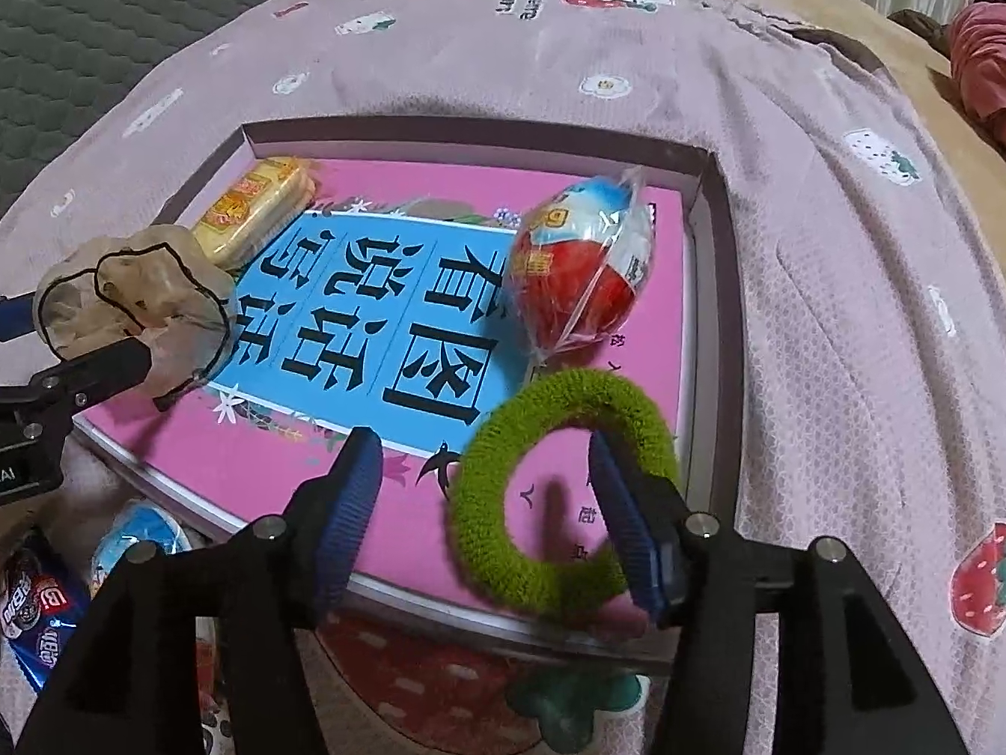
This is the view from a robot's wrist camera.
Input: Loading items starting from the right side of the image, is the wrapped red egg seen at (x=580, y=274) loaded after or before the pink book?
Output: Before.
Input: If you widened the canvas to add room next to the wrapped red egg seen at (x=580, y=274) on the side away from the pink book, which edge would you extend, right or left?
Output: Right.
